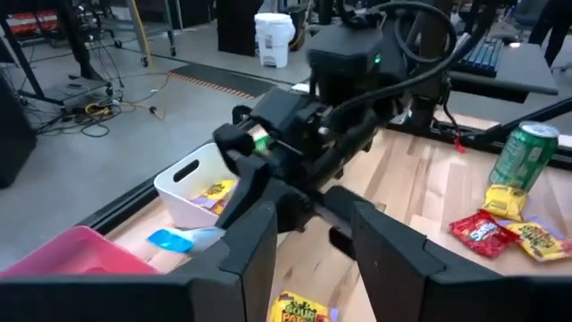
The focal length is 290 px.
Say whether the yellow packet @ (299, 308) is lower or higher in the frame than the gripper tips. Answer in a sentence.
In the frame, the yellow packet @ (299, 308) appears lower than the gripper tips.
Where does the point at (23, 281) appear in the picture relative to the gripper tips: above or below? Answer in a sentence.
In the picture, the point at (23, 281) is below the gripper tips.
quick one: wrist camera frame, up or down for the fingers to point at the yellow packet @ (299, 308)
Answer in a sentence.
For pointing at the yellow packet @ (299, 308), the required shift in the wrist image is down.
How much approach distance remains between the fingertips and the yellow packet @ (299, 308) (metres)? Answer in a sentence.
To be level with the yellow packet @ (299, 308), the gripper must still advance 0.160 m.
